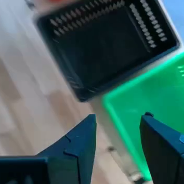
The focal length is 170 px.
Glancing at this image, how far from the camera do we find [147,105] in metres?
0.267

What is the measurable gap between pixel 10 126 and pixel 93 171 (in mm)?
219

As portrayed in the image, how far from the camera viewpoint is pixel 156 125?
0.085 metres

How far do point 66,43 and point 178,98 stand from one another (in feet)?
0.659

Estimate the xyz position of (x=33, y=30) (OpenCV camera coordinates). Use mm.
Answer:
(-135, -144, 400)

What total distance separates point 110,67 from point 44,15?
11.7 cm

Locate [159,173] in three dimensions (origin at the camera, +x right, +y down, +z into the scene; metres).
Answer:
(0.032, 0.038, 0.076)

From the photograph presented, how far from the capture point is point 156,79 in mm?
269

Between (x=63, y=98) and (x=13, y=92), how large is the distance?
0.357 feet

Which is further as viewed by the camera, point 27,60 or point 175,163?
point 27,60

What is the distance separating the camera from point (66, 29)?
24.1 cm

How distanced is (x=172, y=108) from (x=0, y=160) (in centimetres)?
28.3

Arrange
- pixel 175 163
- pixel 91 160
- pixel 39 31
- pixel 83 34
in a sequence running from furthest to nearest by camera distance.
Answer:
pixel 83 34
pixel 39 31
pixel 91 160
pixel 175 163

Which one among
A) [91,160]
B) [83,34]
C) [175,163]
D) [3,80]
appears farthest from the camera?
[3,80]

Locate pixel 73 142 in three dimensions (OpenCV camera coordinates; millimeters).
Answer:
(-7, 20, 68)

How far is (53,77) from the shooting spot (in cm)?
40.0

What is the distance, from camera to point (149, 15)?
0.250m

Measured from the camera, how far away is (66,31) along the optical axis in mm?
242

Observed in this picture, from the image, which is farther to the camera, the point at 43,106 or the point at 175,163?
the point at 43,106

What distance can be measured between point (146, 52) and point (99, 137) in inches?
9.22

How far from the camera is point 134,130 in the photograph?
10.33 inches

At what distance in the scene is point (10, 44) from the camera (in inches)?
15.35

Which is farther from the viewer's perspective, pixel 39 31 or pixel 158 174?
pixel 39 31
